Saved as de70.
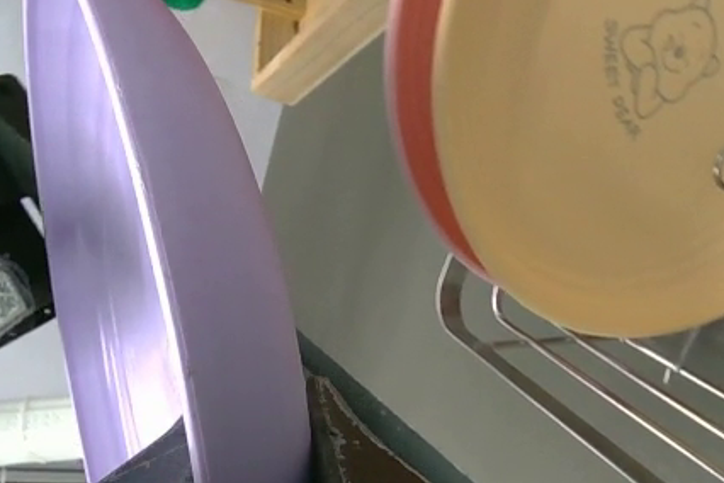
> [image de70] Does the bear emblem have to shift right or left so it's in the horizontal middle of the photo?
left
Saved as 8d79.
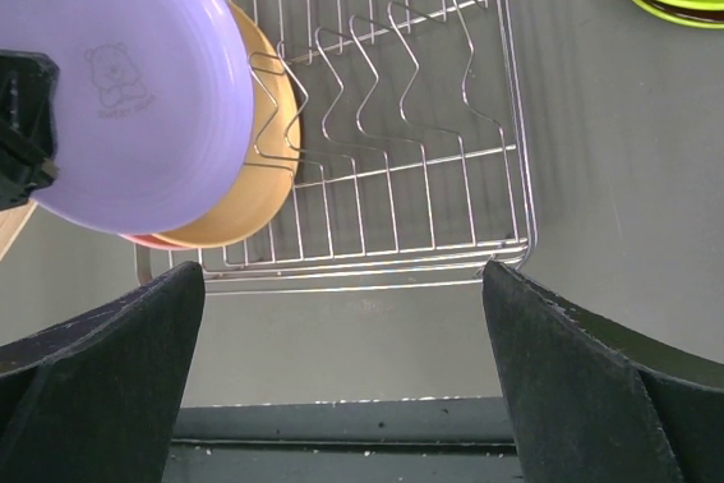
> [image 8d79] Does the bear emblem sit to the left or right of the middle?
left
